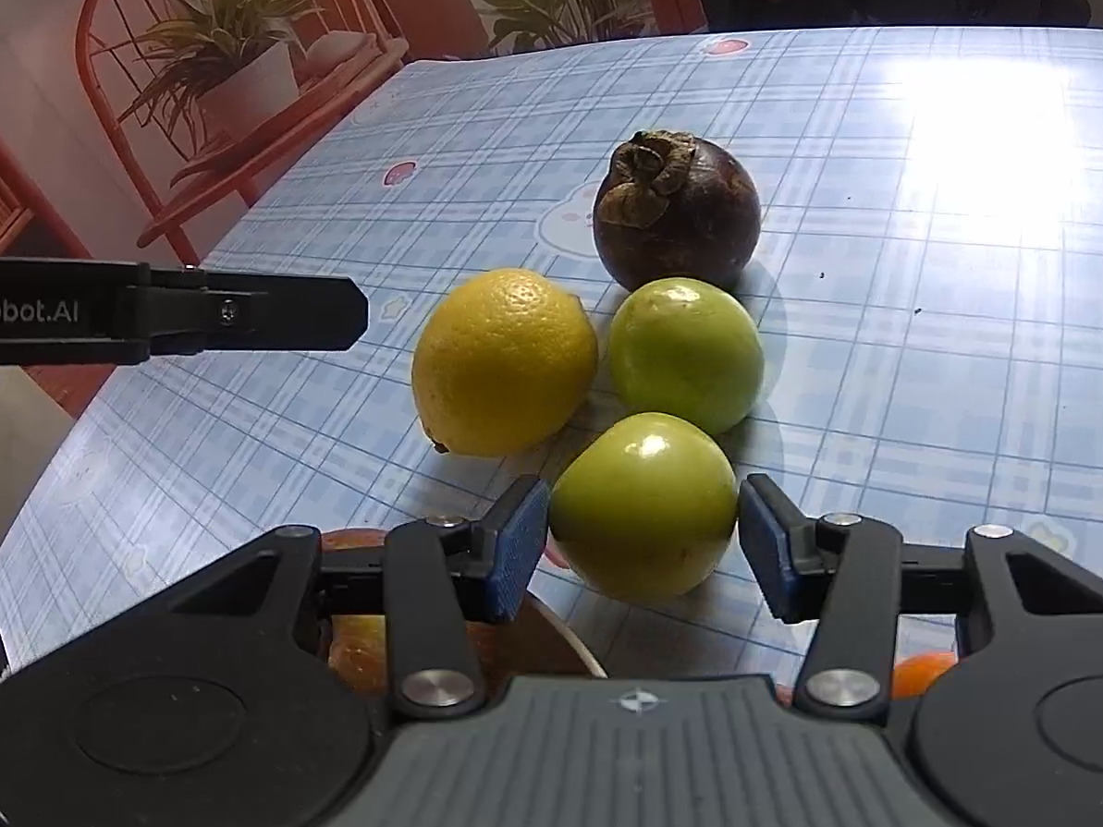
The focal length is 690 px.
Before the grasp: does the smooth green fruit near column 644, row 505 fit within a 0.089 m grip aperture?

yes

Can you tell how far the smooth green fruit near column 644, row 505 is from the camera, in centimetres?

12.8 cm

